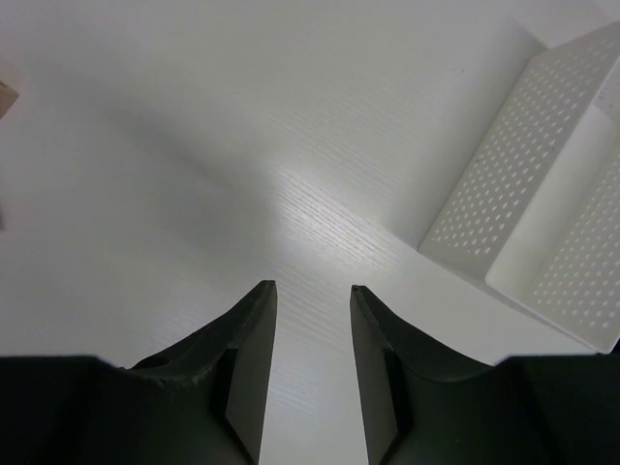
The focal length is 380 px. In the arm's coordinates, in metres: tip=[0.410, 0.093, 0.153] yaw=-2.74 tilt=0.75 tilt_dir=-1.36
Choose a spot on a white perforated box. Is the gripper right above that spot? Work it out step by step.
White perforated box: pixel (507, 228)
Spot straight below the gripper: (277, 239)
Gap right in the image ~ 0.143 m
Gap up in the image ~ 0.013 m
Image right, in the arm's axes = (cos(yaw), sin(yaw)) = (cos(-2.74), sin(-2.74)) = (-0.920, -0.391)
Image up, in the arm's axes = (-sin(yaw), cos(yaw)) = (0.391, -0.920)
Move = gap right * image right + gap up * image up = 0.143 * (-0.920, -0.391) + 0.013 * (0.391, -0.920) = (-0.126, -0.068) m
Target = tip + move = (0.410, 0.093) + (-0.126, -0.068) = (0.284, 0.025) m
Distance to move = sqrt((-0.126)**2 + (-0.068)**2) = 0.143 m
Lined up (within 0.02 m)? 0.143 >= 0.02, so no
